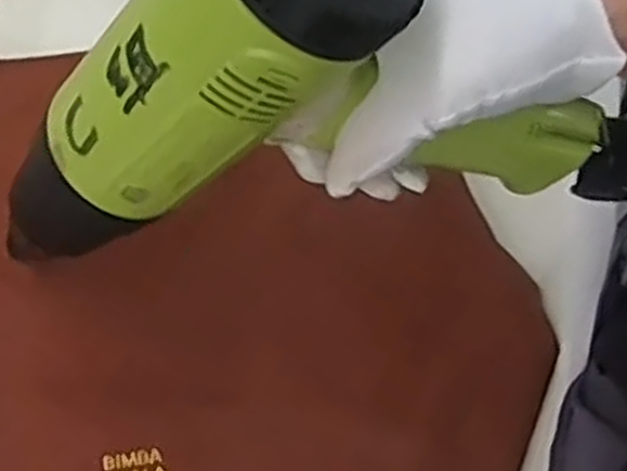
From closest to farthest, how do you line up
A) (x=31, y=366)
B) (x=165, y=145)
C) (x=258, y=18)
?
(x=258, y=18), (x=165, y=145), (x=31, y=366)

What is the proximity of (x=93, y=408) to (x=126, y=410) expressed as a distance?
17 mm

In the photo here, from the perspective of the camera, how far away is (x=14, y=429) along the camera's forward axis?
0.44m

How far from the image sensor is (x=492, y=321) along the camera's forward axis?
0.46 metres

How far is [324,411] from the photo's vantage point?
461mm

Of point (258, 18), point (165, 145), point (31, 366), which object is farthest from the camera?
point (31, 366)

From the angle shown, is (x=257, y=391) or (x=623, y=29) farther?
(x=257, y=391)

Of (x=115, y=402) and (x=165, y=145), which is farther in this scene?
(x=115, y=402)

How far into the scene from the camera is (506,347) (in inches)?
18.22

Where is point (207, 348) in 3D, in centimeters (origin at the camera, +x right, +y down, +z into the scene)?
(-5.8, 6.0, 46.0)

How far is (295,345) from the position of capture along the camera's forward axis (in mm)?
464

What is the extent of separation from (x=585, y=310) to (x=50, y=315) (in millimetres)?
291

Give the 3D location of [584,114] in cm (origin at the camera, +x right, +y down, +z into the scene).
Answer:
(10.5, -4.8, 34.7)

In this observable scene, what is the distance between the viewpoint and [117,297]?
0.46 metres

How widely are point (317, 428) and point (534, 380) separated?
0.381 feet

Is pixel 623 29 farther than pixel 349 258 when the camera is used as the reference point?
No

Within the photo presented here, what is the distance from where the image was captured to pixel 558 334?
49.7 cm

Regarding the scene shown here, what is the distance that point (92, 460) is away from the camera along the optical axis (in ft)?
1.46

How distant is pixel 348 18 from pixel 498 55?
0.269 ft

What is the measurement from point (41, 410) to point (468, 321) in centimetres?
22.8

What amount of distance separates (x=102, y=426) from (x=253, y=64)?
262mm

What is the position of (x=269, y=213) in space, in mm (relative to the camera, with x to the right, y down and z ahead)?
(-25, -12, 461)

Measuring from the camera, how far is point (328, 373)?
46.3 cm
